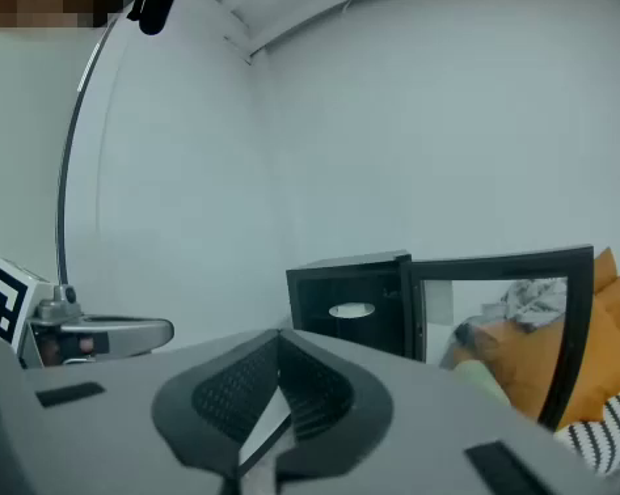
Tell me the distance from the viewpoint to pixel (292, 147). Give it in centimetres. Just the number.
113.7

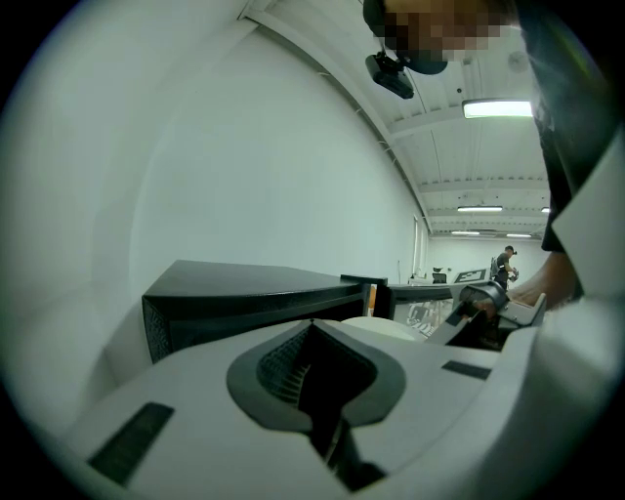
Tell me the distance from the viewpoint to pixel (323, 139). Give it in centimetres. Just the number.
91.3

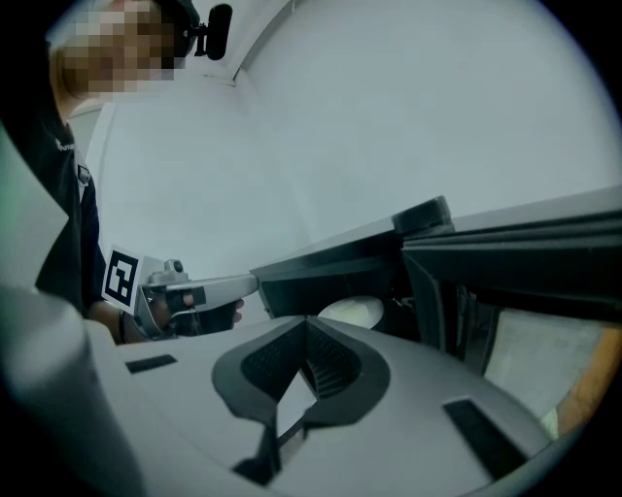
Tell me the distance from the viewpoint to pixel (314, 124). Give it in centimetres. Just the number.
61.2

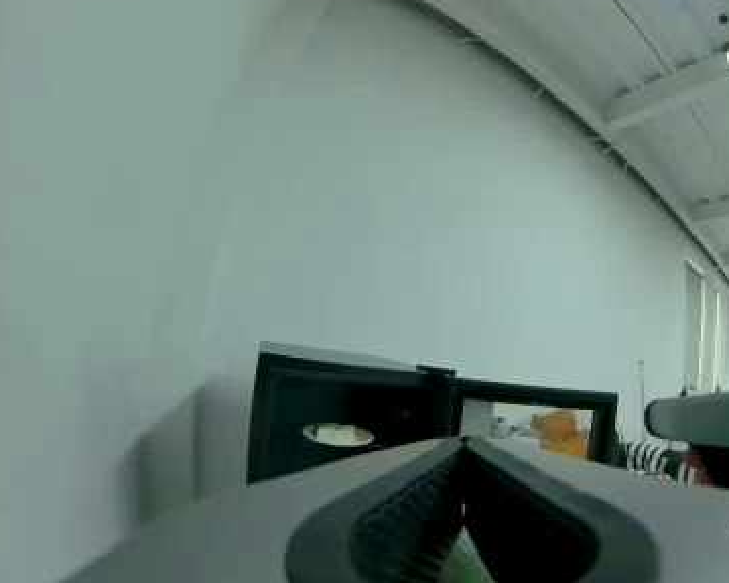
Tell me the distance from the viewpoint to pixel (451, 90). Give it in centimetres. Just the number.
130.0

